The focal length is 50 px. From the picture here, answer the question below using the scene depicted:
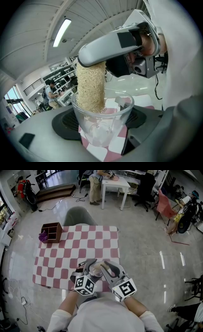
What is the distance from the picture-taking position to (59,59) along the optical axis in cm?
231.9

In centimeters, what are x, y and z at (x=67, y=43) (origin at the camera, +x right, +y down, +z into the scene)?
(-184.1, -202.4, 183.6)

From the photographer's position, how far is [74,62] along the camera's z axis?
4952mm

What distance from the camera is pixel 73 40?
1.593 metres

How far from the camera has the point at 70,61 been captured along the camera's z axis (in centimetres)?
295.4

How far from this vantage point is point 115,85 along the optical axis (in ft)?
6.668

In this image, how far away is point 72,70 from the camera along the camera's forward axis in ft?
8.662

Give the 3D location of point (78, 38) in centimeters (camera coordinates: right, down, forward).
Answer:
(-128.6, -239.2, 201.2)

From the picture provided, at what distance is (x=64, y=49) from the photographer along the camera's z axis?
7.089 feet

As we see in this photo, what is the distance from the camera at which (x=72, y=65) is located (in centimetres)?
276.2

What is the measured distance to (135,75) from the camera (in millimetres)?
1843
